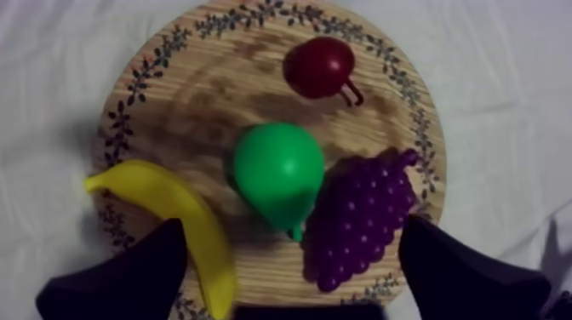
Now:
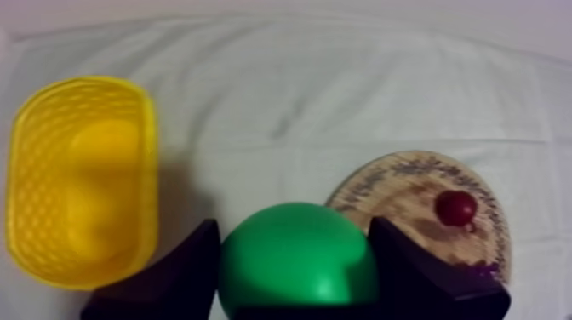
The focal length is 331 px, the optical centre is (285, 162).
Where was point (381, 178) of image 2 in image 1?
[182, 44]
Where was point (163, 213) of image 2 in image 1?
out of view
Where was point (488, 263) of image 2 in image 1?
[401, 152]
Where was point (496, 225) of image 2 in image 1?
[406, 89]
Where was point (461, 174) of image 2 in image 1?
[325, 16]
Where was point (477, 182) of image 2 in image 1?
[356, 25]
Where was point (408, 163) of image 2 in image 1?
[225, 14]
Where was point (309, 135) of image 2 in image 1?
[82, 18]
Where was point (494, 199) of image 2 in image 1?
[394, 49]
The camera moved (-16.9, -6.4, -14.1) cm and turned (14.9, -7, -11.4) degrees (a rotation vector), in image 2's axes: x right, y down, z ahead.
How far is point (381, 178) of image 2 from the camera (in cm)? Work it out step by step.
Same point in image 1: (182, 44)
Lens distortion: too large to triangulate
Depth by eye ≈ 43.0 cm
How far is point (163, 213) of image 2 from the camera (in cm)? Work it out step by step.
Same point in image 1: out of view, so can't triangulate
Depth by eye ≈ 40.1 cm
